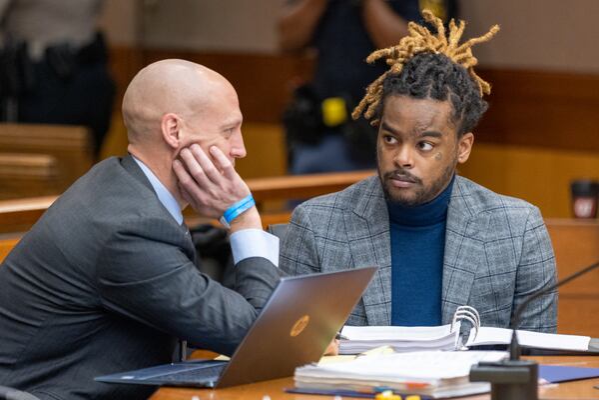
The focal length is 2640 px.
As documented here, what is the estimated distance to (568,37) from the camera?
1375 centimetres

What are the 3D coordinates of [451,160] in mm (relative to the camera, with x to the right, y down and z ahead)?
(362, -94, 6281)

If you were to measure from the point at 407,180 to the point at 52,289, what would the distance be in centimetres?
102

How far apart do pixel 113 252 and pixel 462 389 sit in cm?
86

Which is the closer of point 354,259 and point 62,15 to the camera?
point 354,259

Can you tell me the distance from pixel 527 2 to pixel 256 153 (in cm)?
416

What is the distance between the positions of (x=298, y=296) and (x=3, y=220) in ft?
9.66

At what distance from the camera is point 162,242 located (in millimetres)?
5359

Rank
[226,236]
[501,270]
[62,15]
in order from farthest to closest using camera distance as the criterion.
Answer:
[62,15], [226,236], [501,270]

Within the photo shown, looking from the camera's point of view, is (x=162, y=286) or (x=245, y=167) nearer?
(x=162, y=286)

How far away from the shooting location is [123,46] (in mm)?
19531

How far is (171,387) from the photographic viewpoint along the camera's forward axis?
505 cm

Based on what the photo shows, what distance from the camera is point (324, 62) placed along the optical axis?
38.6ft

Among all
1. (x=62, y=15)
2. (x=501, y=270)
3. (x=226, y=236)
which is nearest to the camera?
(x=501, y=270)

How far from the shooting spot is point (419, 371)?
4.91 meters

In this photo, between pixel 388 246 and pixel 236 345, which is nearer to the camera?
pixel 236 345

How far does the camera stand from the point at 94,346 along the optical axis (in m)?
5.50

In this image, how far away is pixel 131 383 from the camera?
4969 mm

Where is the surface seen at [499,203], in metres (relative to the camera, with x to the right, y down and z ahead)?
(0.49, 0.01, 6.49)

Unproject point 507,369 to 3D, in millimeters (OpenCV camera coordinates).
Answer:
(341, 277, 4332)

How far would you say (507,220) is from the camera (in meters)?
6.41

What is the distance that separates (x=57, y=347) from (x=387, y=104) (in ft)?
3.79

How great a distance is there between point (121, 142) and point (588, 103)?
660 centimetres
